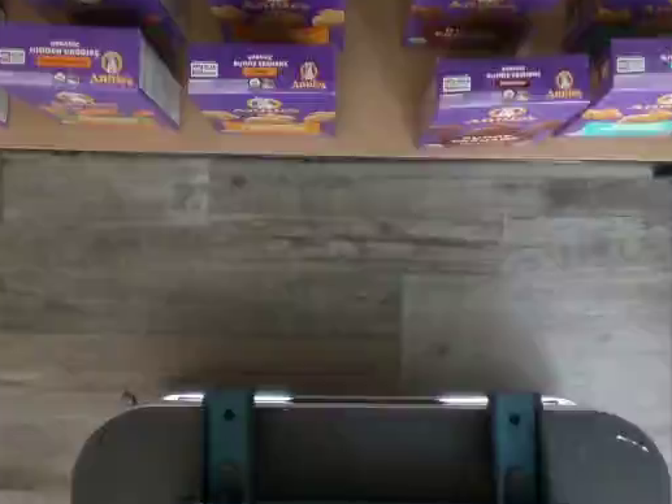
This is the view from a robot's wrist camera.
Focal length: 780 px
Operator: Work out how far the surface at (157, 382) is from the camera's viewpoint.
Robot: 0.990 m.
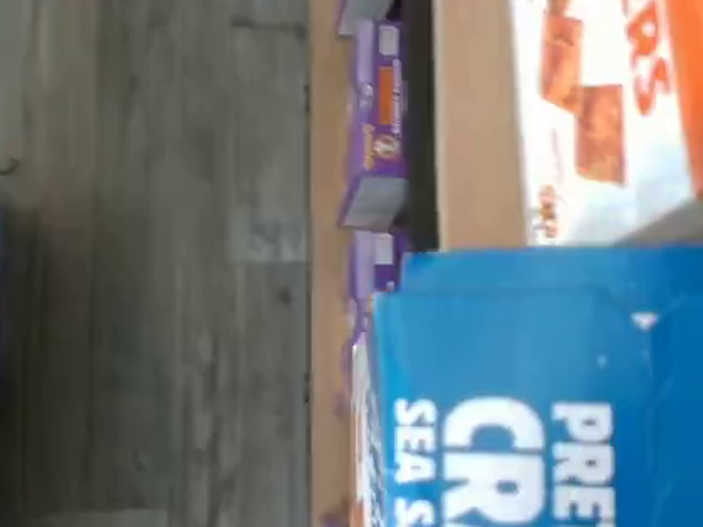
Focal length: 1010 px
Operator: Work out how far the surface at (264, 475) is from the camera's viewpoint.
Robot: 1.030 m.
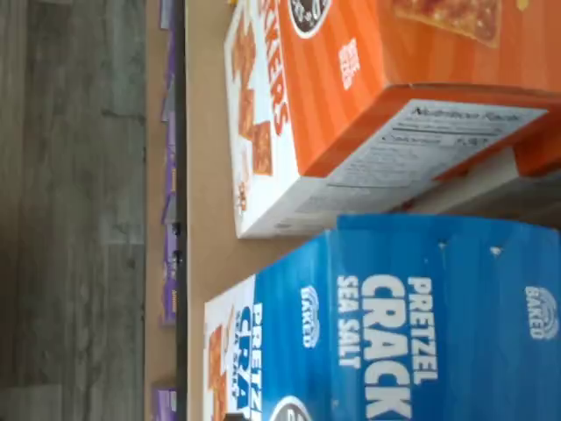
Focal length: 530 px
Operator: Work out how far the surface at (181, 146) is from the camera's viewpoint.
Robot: 0.386 m.
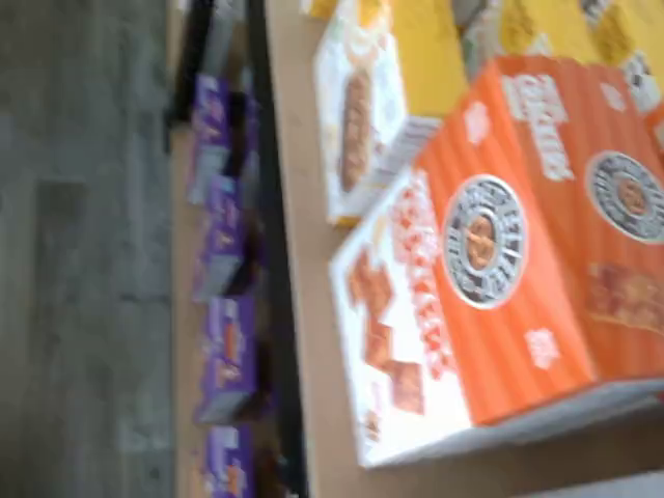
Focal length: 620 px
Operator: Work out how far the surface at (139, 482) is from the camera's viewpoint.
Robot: 0.995 m.
